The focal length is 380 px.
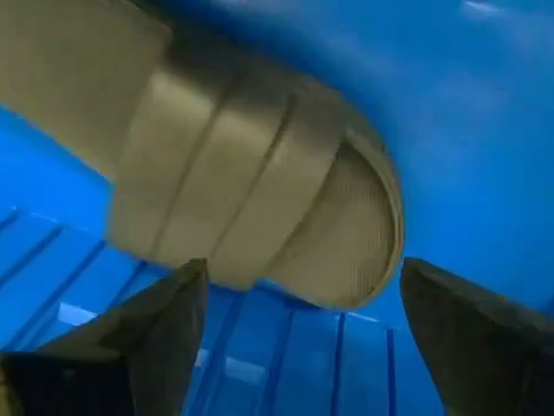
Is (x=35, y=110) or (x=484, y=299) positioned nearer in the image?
(x=484, y=299)

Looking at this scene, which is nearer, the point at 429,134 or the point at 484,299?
the point at 484,299

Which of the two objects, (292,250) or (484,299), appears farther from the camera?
(292,250)

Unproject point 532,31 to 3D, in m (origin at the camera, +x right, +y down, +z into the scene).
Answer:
(0.092, -0.063, 0.134)

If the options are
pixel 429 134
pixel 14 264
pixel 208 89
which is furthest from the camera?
pixel 14 264

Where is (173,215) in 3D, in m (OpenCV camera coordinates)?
(-0.043, 0.003, 0.157)

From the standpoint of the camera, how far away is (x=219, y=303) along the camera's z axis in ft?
0.744

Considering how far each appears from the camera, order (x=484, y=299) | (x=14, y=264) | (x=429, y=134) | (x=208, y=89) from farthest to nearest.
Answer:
1. (x=14, y=264)
2. (x=429, y=134)
3. (x=208, y=89)
4. (x=484, y=299)

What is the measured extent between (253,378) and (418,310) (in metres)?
0.133

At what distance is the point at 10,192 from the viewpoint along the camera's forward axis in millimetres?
242

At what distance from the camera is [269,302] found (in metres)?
0.236

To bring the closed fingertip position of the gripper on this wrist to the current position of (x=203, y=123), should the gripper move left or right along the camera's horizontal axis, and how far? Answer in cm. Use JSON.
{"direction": "left", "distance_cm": 3.4}

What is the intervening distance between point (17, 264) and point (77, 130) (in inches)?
4.09

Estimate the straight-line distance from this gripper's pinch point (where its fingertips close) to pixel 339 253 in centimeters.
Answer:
7.8

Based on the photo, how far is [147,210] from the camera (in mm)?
158

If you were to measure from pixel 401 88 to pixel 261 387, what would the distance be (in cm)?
16.1

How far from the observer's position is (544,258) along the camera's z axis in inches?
7.19

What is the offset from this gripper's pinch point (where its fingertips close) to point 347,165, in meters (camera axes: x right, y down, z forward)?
(0.020, -0.036, 0.048)

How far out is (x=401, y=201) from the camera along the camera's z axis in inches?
6.47

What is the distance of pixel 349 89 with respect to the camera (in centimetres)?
15.9

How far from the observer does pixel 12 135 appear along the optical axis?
8.44 inches

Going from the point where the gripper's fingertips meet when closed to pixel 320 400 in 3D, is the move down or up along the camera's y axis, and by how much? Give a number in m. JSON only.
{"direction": "down", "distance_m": 0.083}

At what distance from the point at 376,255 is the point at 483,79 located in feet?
0.286

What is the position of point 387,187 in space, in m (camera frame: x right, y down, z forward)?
(0.046, -0.008, 0.158)

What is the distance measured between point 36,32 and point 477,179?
0.197m

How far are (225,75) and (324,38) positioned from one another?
1.90 inches

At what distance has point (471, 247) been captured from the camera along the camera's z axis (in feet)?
0.618
